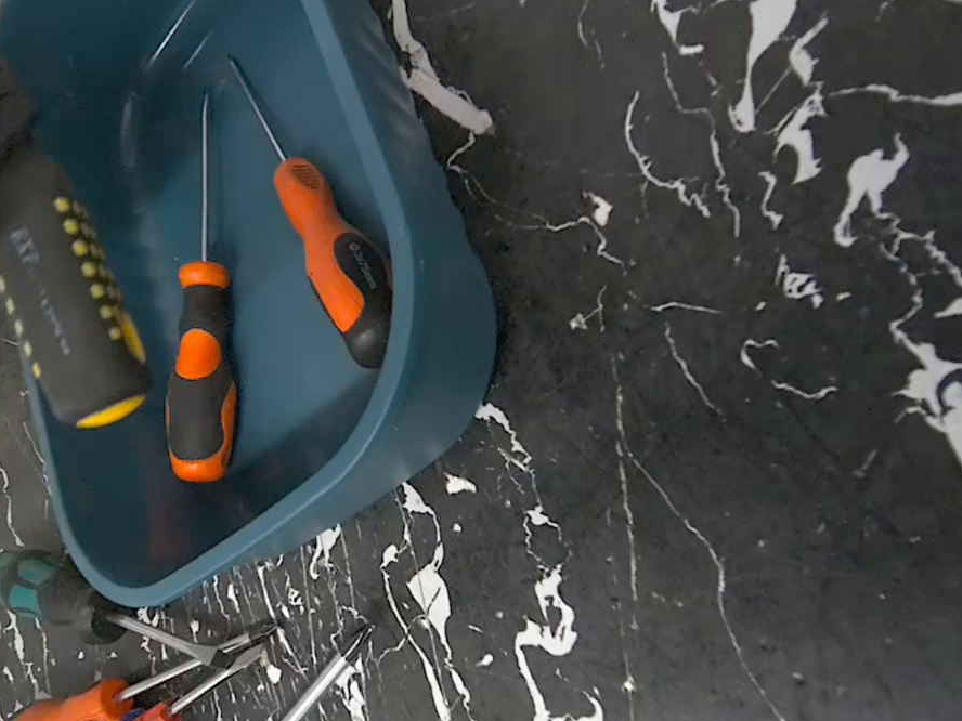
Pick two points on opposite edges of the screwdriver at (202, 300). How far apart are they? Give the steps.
Actual size ~ 15.2 cm
Edges: (202, 114), (202, 482)
Size in pixels = 482 - 114 = 368 px
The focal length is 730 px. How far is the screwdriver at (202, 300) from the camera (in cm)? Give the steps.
Distance = focal length * actual size / size in pixels = 730 * 15.2 / 368 = 30.2 cm
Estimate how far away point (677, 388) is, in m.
0.194
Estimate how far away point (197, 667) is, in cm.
30.1
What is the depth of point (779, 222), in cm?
18.1
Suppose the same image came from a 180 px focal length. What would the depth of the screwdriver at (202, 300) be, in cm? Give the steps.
Distance = focal length * actual size / size in pixels = 180 * 15.2 / 368 = 7.4 cm
